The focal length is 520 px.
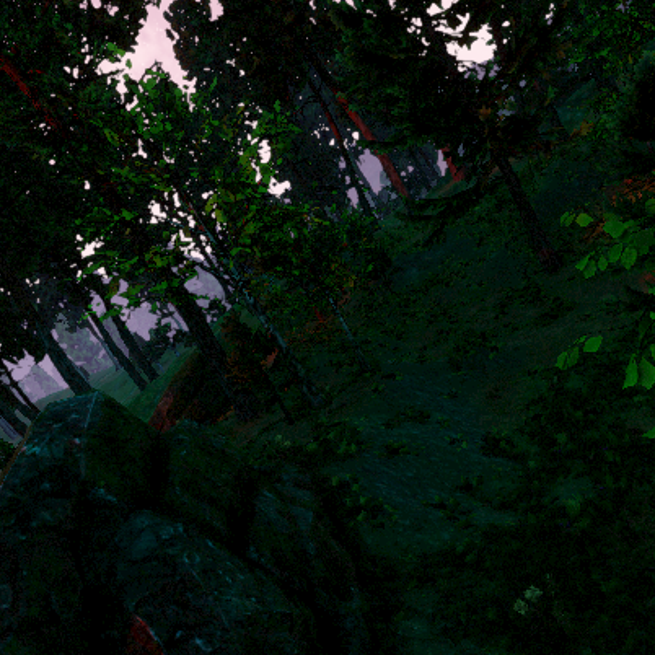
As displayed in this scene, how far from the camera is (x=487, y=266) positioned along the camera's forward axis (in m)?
25.7

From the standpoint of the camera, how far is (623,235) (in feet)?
9.88

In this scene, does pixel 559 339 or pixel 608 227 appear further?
pixel 559 339

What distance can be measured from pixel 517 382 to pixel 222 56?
222ft

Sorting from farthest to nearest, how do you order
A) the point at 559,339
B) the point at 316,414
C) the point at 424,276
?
the point at 424,276
the point at 559,339
the point at 316,414

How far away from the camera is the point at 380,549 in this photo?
27.3 feet

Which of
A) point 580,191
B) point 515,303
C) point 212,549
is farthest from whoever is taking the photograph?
point 580,191

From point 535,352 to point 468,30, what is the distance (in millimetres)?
11537

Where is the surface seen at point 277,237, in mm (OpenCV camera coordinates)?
(-1450, -2694, 16014)

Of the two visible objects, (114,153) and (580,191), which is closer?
(114,153)

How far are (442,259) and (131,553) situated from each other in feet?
83.5

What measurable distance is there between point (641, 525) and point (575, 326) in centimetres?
1030

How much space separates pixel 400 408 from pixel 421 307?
43.1 feet

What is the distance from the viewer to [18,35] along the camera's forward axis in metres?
15.0

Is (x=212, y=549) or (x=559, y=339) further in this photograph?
(x=559, y=339)

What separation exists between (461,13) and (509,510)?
17322mm

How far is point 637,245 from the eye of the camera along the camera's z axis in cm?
296

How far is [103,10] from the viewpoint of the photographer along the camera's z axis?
34563 millimetres

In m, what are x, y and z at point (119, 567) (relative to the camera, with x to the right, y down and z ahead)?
(-2.20, 2.58, 5.62)

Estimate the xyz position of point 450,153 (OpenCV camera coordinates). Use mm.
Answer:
(5535, -7658, 23195)

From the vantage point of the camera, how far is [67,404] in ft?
25.2

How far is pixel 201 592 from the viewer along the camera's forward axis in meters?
5.34

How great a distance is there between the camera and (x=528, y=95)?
182 ft
